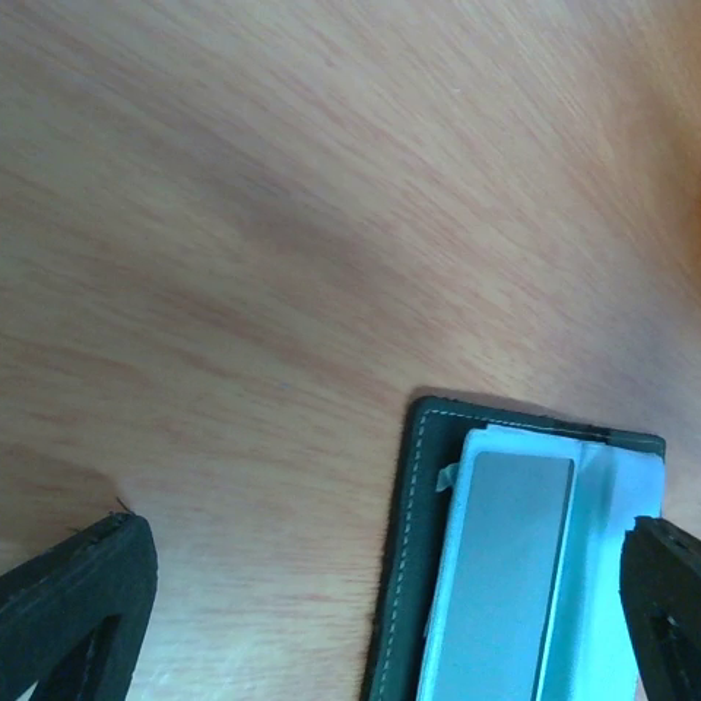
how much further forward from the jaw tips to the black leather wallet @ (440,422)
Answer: Approx. 50 millimeters.
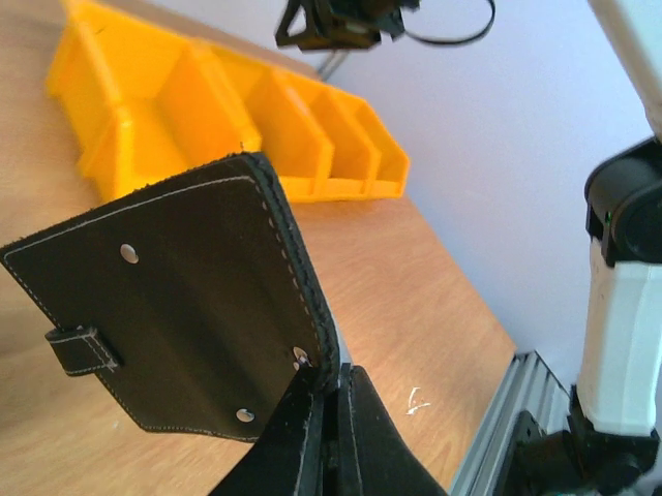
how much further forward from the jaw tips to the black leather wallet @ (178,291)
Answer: Approx. 25 millimeters.
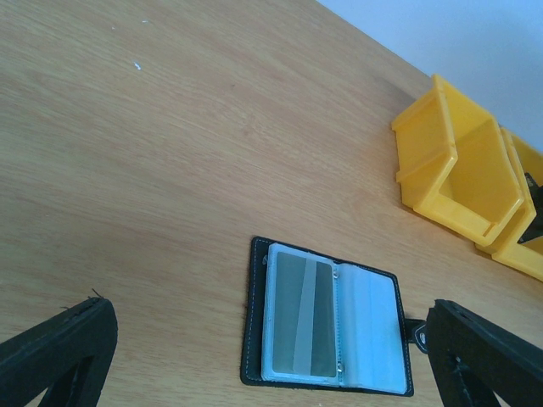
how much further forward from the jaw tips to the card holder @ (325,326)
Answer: Approx. 114 millimeters.
